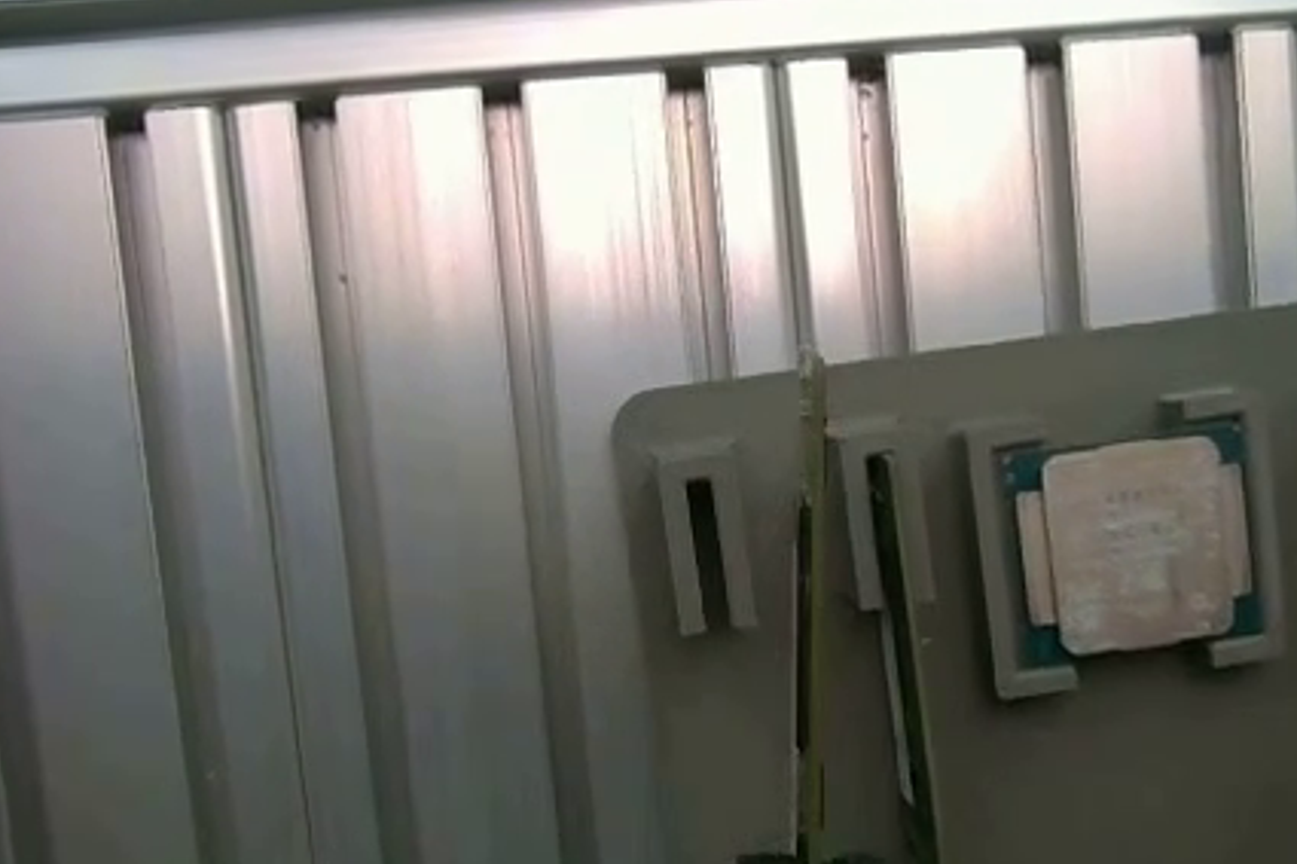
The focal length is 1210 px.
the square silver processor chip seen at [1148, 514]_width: 4.3 centimetres
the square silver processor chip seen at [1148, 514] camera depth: 25.1 centimetres
